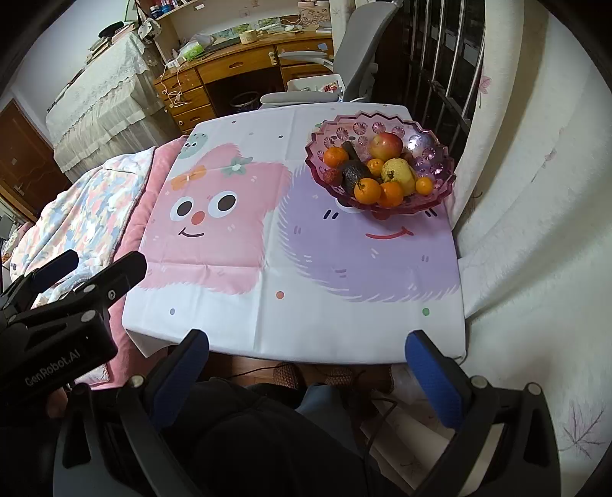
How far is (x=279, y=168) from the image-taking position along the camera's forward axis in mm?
469

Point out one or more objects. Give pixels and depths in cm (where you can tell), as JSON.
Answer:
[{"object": "dark avocado", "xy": [354, 172], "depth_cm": 34.8}, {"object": "pink glass bowl", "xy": [440, 191]}, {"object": "yellow pear", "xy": [398, 170], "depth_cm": 33.7}, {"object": "apple", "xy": [385, 145], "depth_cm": 38.3}]

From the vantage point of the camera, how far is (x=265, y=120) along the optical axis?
1.822 feet

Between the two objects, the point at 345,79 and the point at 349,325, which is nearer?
the point at 349,325

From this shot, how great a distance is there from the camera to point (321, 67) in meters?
0.967

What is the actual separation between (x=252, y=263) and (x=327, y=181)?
0.184 meters

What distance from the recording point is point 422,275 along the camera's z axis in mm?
344

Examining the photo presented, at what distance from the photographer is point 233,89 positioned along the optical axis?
4.464 feet

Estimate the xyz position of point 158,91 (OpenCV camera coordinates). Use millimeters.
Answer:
(-963, -1119, 971)

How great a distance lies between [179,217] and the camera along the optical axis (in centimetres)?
45.8

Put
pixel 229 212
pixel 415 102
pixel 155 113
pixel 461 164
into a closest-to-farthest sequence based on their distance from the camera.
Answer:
pixel 461 164, pixel 229 212, pixel 415 102, pixel 155 113

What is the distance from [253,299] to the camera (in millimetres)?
366

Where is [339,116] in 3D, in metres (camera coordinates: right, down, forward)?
(0.067, -0.305, 0.412)

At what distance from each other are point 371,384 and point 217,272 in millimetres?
806

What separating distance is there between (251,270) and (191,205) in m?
0.231

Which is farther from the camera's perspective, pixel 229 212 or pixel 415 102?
pixel 415 102

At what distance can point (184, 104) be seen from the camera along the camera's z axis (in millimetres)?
1126

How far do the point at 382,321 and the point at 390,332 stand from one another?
20mm
